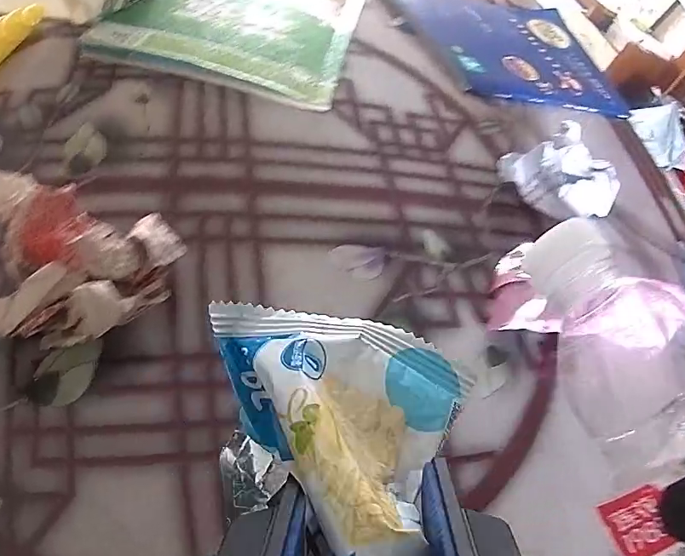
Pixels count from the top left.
Estimate the distance between the camera and the spot at pixel (105, 188). (Unit: inches)
10 inches
The spot at pixel (497, 164) from the blue-and-white snack wrapper @ (343, 429), distance, in inches?
12 inches
Need the closer of the blue-and-white snack wrapper @ (343, 429) and the spot at pixel (561, 451) to the camera.
the blue-and-white snack wrapper @ (343, 429)
Out of the spot at pixel (348, 542) and the spot at pixel (497, 164), which one is the farther away?
the spot at pixel (497, 164)
